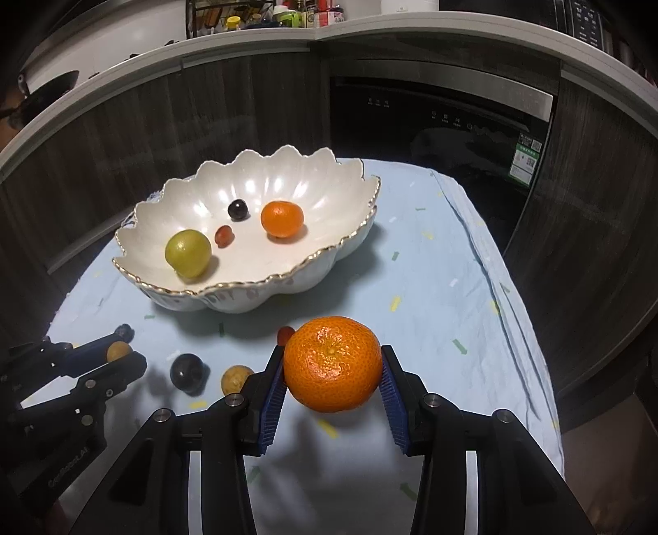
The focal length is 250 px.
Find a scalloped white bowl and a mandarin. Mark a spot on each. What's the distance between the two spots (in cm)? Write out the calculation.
Scalloped white bowl: pixel (259, 266), depth ~ 23.9 cm
Mandarin: pixel (332, 359), depth ~ 9.3 cm
Gap in the image plane ~ 8.4 cm
Depth gap = 23.9 - 9.3 = 14.6 cm
Distance = sqrt(gap in the image plane**2 + depth gap**2) = sqrt(8.4**2 + 14.6**2) = 16.8 cm
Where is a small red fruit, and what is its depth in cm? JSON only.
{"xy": [225, 236], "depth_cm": 25.6}
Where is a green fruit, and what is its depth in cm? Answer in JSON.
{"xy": [188, 250], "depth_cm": 20.2}
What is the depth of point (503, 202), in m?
0.362
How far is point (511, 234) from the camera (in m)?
0.374
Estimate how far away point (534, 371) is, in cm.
14.6
